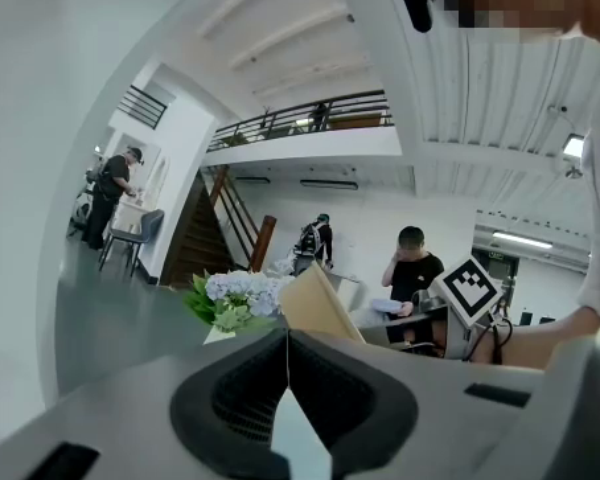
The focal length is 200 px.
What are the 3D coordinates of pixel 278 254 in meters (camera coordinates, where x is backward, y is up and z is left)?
(-3.884, -0.287, 0.425)

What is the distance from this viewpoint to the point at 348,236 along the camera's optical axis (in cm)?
338.9

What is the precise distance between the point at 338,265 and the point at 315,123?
7.866ft

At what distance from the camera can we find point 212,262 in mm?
2853

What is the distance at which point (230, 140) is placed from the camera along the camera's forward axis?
430.6 centimetres

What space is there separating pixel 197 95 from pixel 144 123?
5.333 feet

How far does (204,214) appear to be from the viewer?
11.468 ft

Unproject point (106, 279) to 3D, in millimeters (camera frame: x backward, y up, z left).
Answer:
(-1466, -412, 1896)

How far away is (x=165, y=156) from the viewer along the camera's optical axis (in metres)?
2.406

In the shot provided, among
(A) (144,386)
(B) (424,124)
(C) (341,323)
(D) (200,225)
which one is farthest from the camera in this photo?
(D) (200,225)

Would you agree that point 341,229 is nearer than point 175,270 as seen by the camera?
No

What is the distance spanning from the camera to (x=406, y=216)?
10.007 feet

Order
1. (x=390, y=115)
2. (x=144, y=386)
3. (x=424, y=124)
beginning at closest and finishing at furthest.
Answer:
(x=144, y=386)
(x=424, y=124)
(x=390, y=115)

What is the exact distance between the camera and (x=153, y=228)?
74.21 inches

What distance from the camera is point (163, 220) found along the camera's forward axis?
75.47 inches

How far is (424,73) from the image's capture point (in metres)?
1.256

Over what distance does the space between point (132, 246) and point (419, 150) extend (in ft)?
11.922

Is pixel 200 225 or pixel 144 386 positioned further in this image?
pixel 200 225

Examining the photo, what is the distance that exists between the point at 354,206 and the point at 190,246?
2770 mm

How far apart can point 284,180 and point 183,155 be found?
2446 millimetres

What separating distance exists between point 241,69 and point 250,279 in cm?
616.2

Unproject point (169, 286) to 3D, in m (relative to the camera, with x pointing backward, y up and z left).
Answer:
(-2.001, -0.542, 1.477)
